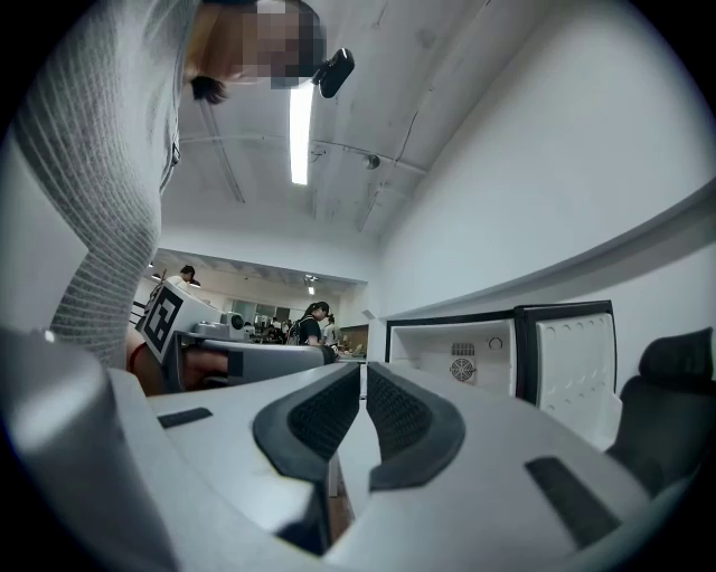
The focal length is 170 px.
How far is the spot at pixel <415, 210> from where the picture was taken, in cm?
198.6
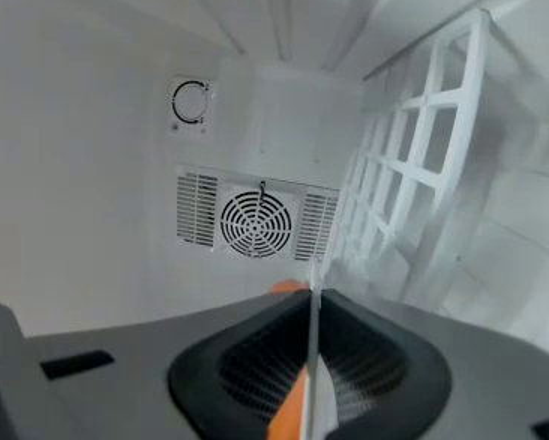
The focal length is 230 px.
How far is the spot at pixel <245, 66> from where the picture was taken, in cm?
19.3
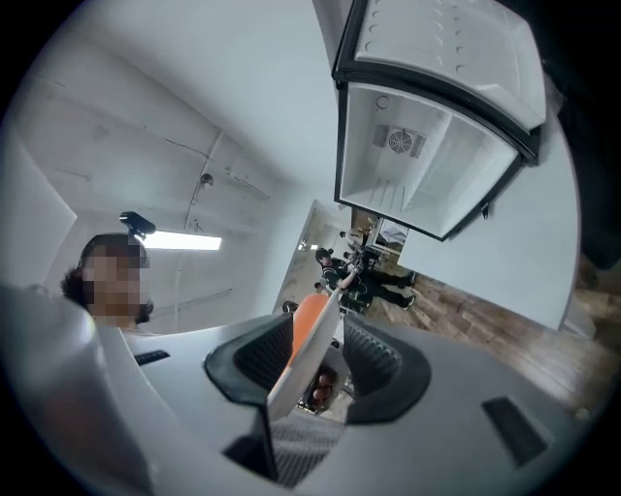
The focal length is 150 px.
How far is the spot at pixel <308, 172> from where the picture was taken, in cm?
218.1
